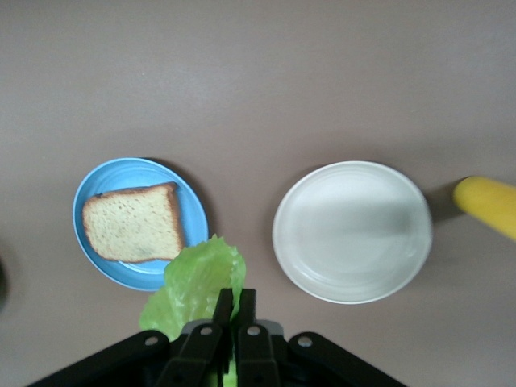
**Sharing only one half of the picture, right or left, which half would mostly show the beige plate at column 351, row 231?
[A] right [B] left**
[A]

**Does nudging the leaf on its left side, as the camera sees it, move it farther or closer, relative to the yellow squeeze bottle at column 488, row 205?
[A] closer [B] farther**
[A]

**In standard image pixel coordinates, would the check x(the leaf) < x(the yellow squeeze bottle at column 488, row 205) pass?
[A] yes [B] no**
[A]

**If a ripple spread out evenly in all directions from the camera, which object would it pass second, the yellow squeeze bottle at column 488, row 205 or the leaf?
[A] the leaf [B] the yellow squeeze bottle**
[B]

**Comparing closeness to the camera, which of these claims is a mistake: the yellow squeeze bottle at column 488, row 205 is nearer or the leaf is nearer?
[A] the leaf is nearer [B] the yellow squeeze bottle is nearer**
[B]

